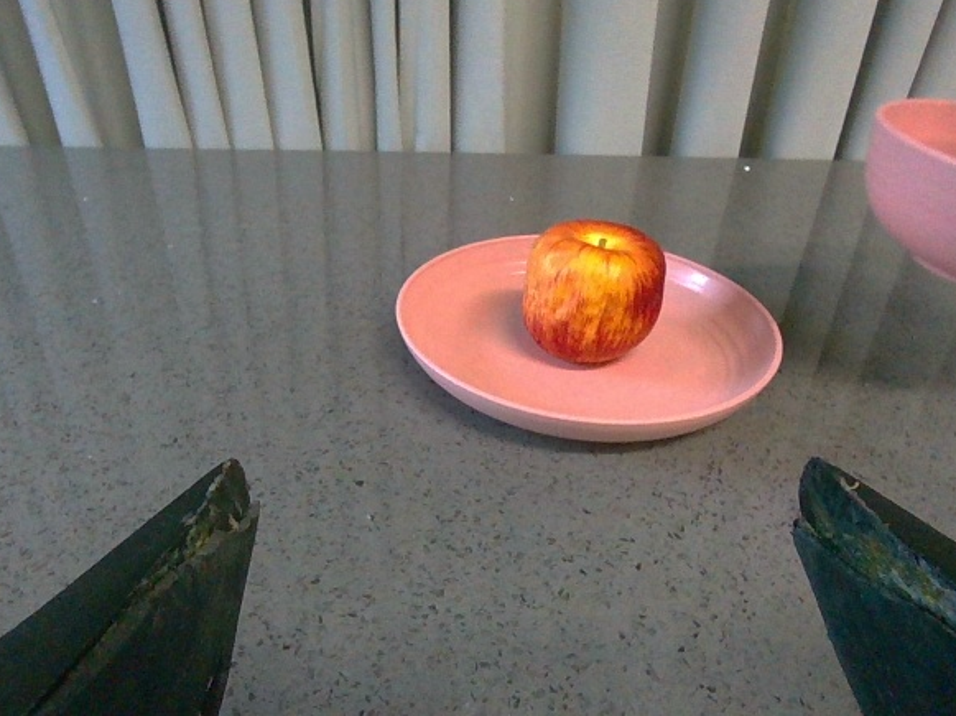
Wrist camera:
Q1. Facing the same way as the lens, would the bowl located at (912,173) be off to your right or left?
A1. Right

Q2. If you had to nudge the apple located at (594,280) out of the gripper's reach, which direction, right or left, in the camera frame would you nudge it?
A2. Right

